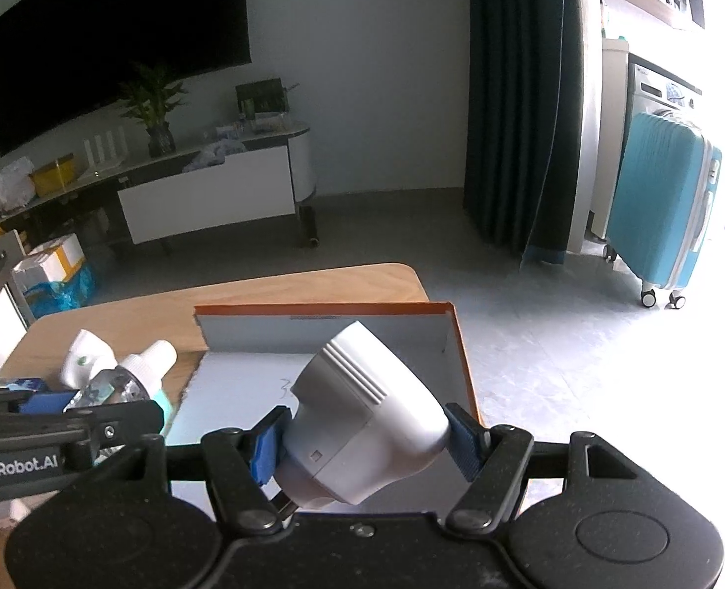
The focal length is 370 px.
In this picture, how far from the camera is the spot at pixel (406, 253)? 124 cm.
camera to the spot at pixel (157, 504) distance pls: 5 cm.
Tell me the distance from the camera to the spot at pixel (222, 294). 40 cm.
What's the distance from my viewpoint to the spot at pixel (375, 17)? 112 cm.
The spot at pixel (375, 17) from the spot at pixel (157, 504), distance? 153 cm.
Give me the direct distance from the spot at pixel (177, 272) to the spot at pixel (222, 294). 98 cm.
